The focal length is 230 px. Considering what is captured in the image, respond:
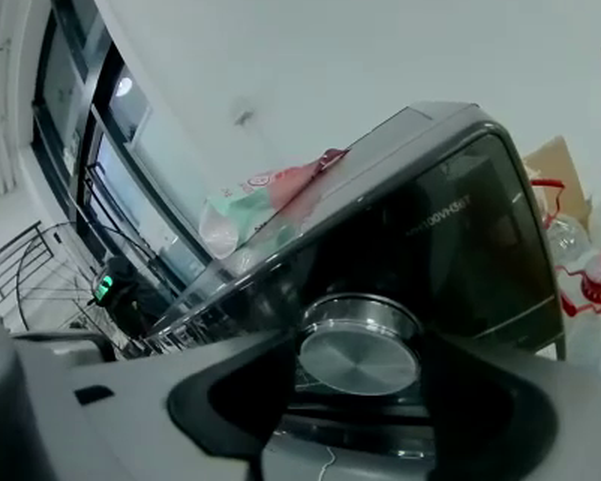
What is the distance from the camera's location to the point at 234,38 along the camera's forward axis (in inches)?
27.19

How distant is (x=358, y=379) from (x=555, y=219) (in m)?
0.618

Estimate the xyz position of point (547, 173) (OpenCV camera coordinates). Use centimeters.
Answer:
(84.3, -23.0, 46.5)

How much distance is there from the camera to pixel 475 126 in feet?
0.183

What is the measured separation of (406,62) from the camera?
0.538m

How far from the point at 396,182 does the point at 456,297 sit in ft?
0.201

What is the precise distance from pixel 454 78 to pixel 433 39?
0.475 feet

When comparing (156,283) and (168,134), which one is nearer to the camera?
(168,134)

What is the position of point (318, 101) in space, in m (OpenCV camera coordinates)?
(0.046, -0.495, 0.721)

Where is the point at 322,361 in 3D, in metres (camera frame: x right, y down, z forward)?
(0.009, 0.057, 0.099)

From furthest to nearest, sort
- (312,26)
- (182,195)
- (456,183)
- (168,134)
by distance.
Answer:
1. (182,195)
2. (168,134)
3. (312,26)
4. (456,183)

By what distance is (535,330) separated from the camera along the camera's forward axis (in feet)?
0.249

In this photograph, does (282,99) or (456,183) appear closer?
(456,183)

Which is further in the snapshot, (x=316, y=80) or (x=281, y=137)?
(x=281, y=137)

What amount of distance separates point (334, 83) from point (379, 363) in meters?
0.830

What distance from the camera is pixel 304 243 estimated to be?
101 millimetres

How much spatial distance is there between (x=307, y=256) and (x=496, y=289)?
0.288 ft

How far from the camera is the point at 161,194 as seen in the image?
1798 millimetres

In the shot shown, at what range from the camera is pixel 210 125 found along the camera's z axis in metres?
0.938

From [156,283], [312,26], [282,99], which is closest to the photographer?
[312,26]

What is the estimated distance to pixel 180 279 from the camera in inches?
94.66

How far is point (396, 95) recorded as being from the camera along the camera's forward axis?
2.001 feet

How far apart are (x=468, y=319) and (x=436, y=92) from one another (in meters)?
0.774
